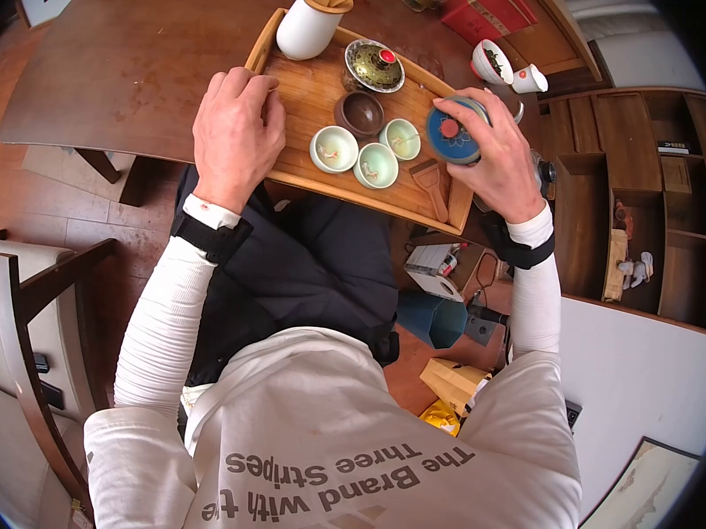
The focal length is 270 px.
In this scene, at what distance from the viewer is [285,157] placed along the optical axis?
0.305 m

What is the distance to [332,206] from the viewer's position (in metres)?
0.575

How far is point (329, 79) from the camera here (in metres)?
0.307

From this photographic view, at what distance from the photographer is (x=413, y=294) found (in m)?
1.099

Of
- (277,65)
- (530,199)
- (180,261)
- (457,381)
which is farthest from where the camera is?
(457,381)

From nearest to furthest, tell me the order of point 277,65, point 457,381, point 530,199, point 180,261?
point 180,261 < point 530,199 < point 277,65 < point 457,381

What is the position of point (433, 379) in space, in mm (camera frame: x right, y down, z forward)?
(439, 607, 1312)

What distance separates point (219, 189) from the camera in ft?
0.705

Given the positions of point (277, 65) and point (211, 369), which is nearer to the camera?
point (277, 65)

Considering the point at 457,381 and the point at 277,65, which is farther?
the point at 457,381

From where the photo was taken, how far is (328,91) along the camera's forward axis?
0.308 meters

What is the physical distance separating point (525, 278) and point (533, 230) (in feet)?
0.215

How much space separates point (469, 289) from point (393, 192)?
51.11 inches

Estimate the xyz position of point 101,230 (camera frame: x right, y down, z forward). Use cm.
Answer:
(-89.0, -12.5, 65.1)

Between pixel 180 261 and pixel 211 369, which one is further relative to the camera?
pixel 211 369

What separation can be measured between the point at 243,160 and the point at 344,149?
14.6 cm

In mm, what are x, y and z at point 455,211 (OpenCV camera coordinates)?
(164, -84, 404)

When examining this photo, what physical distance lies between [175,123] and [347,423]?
40.4 cm

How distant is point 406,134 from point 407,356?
48.19 inches

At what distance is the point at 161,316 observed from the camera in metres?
0.197

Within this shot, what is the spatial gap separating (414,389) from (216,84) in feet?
4.999

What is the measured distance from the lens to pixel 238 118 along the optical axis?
0.606ft

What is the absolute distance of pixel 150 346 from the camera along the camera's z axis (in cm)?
19.0
